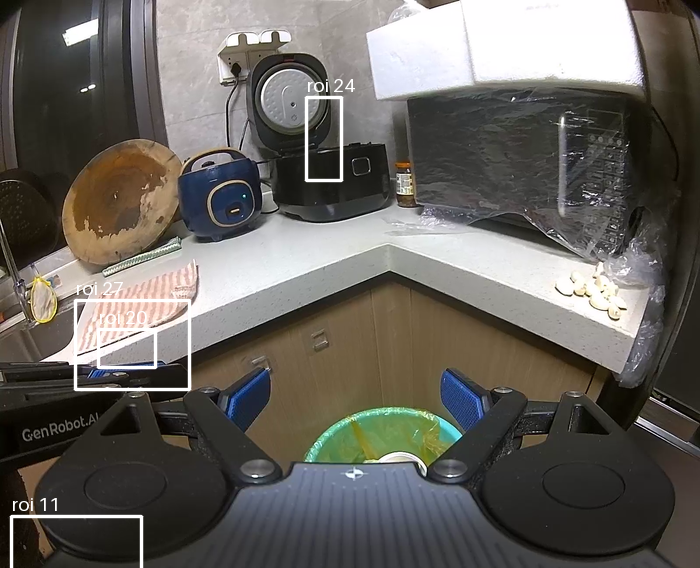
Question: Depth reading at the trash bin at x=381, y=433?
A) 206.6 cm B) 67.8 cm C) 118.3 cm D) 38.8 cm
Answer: B) 67.8 cm

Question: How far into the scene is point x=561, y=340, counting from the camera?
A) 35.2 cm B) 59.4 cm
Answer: A) 35.2 cm

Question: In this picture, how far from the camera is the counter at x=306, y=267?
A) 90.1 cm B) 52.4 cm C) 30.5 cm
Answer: B) 52.4 cm

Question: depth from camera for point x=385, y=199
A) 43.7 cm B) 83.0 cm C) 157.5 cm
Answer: B) 83.0 cm

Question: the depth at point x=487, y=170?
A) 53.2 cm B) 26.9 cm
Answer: A) 53.2 cm

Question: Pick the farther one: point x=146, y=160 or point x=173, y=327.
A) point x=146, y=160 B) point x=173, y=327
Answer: A) point x=146, y=160

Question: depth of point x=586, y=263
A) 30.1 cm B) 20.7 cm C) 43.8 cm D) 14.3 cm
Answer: C) 43.8 cm

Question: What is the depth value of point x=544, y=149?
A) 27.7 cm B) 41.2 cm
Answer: B) 41.2 cm

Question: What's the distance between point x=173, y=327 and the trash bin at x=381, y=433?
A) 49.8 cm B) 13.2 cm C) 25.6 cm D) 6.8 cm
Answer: A) 49.8 cm

